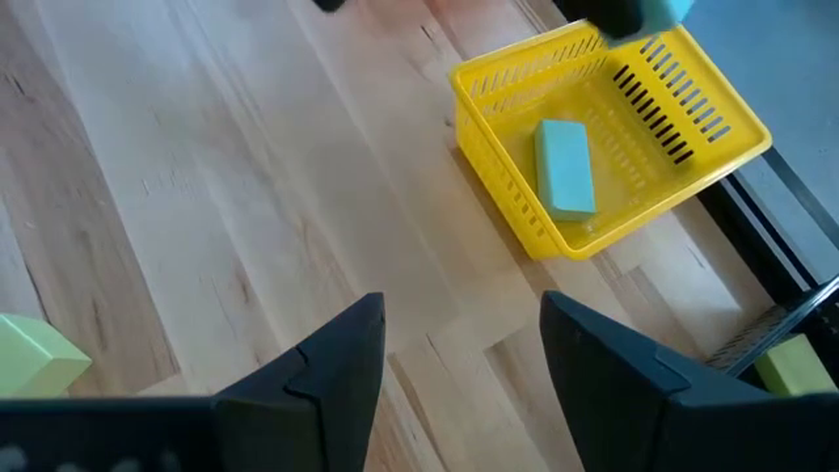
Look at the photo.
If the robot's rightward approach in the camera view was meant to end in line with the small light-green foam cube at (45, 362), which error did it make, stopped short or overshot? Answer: overshot
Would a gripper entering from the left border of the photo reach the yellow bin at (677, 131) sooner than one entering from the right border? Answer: no
